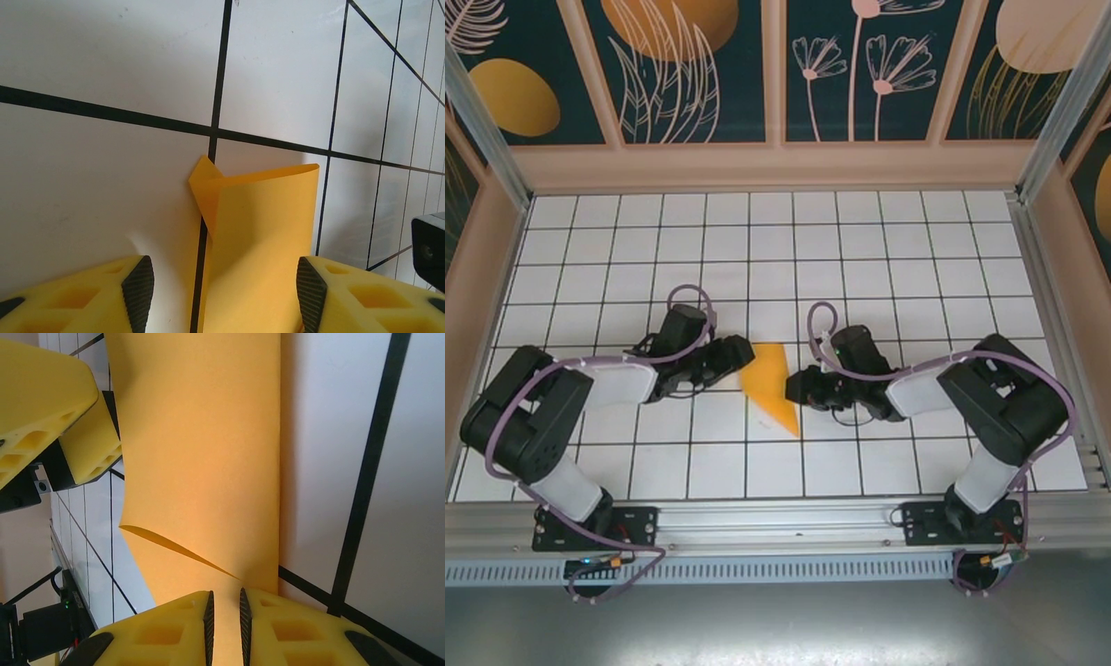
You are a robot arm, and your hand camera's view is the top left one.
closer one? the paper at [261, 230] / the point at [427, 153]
The paper at [261, 230].
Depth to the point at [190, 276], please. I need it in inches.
4.4 inches from the camera.
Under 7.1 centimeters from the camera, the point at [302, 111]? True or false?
False.
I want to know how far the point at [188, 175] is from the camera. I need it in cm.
Somewhere near 10.5 centimeters.
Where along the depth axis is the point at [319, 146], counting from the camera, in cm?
16.9 centimeters from the camera.
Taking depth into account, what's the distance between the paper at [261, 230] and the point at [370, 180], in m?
I'd say 0.166 meters.
